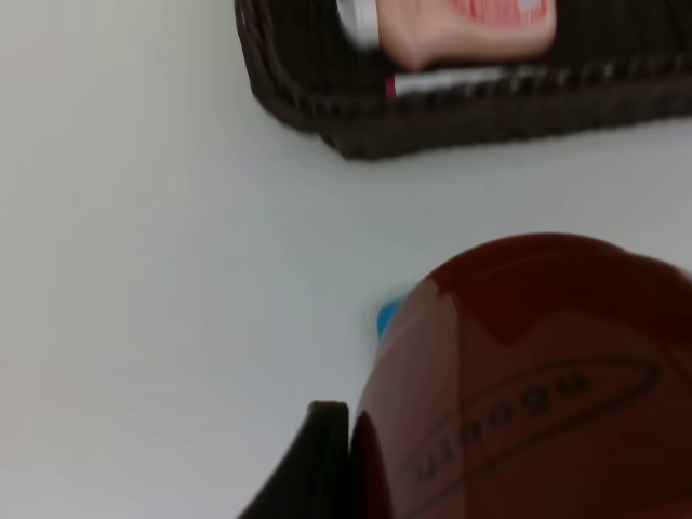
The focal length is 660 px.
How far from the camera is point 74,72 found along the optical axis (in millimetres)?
379

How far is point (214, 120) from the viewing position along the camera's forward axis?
374mm

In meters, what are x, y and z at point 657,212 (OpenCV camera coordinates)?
(0.171, -0.024, 0.362)

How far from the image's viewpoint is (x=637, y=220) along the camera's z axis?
362 mm

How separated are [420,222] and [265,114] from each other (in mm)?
107

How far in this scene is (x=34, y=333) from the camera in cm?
35.5

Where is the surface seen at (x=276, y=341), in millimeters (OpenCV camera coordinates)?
(-37, 45, 353)

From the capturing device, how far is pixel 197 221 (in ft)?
1.20

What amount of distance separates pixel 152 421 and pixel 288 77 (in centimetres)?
19.3

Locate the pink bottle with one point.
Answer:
(464, 22)

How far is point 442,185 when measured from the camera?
1.202 ft

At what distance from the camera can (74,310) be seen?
357 millimetres

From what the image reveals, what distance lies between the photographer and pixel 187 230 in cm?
36.4

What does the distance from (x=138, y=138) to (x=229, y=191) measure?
0.06 meters

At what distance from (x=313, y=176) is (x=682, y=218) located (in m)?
0.20
